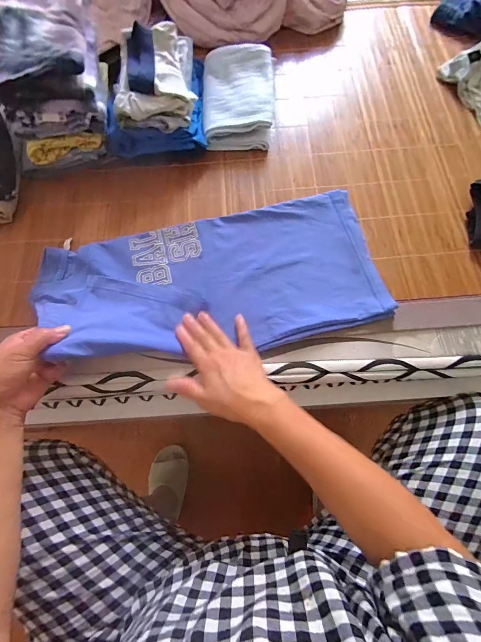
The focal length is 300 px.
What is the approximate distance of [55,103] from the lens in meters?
0.408

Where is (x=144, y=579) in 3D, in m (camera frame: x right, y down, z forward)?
(-0.122, 0.328, 0.385)

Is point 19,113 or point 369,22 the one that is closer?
point 19,113

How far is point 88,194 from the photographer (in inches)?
20.14

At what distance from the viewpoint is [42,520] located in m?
0.360

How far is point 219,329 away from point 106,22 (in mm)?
677

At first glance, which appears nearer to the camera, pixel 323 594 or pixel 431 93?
pixel 323 594

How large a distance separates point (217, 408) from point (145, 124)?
0.439 m

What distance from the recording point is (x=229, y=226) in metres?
0.481

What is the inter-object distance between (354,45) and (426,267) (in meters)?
0.519

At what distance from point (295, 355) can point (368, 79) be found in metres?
0.580

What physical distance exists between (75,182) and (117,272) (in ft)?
0.636

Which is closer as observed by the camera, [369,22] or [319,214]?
[319,214]

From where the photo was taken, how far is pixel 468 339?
42.1 centimetres

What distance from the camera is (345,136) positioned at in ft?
1.798

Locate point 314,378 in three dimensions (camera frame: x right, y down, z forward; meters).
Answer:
(0.099, 0.077, 0.407)

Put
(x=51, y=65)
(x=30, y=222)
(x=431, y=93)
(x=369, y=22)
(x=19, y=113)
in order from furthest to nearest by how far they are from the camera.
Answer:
1. (x=369, y=22)
2. (x=431, y=93)
3. (x=30, y=222)
4. (x=19, y=113)
5. (x=51, y=65)

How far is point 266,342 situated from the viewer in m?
0.414

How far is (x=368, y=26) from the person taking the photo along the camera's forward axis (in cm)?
64.1

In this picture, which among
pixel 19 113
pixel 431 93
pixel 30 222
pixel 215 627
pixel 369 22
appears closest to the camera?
pixel 215 627

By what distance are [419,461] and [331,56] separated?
2.505 feet

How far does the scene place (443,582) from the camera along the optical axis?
233 millimetres

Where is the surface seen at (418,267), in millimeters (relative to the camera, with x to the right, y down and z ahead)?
(268, -80, 455)
